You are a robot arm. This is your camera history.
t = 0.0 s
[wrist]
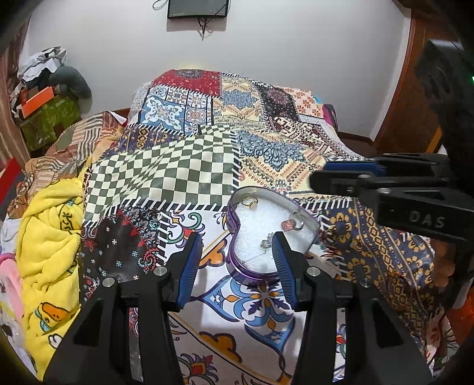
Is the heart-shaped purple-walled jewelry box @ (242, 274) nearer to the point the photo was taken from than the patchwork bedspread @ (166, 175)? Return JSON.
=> {"estimate": true}
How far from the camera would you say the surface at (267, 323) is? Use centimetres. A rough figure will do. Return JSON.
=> {"estimate_cm": 13}
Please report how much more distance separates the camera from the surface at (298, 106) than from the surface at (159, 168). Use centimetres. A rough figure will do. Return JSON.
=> {"estimate_cm": 41}
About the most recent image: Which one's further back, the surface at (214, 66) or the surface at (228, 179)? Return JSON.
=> {"estimate": "surface at (214, 66)"}
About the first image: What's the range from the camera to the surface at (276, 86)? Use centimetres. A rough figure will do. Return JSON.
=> {"estimate_cm": 71}
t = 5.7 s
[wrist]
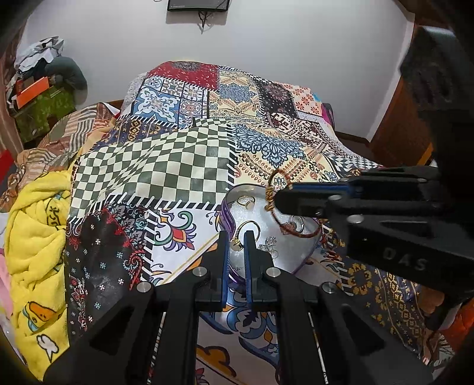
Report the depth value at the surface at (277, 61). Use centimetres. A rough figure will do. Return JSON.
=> {"estimate_cm": 113}
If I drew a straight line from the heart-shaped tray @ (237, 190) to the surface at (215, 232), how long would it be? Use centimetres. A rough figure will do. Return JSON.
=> {"estimate_cm": 5}
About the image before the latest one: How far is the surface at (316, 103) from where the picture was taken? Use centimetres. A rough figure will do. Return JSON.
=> {"estimate_cm": 68}
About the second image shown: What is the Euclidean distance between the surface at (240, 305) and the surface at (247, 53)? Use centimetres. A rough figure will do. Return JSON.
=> {"estimate_cm": 145}
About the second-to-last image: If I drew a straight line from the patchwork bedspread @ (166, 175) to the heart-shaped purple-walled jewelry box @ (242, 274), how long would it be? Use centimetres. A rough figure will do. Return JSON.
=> {"estimate_cm": 14}
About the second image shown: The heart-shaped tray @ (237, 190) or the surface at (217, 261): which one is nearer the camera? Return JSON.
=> {"estimate": "surface at (217, 261)"}
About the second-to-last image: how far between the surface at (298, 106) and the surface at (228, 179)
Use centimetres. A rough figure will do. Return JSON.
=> {"estimate_cm": 56}
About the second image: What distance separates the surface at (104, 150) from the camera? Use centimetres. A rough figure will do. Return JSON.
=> {"estimate_cm": 24}
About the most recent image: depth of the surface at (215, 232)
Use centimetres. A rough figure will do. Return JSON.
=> {"estimate_cm": 18}
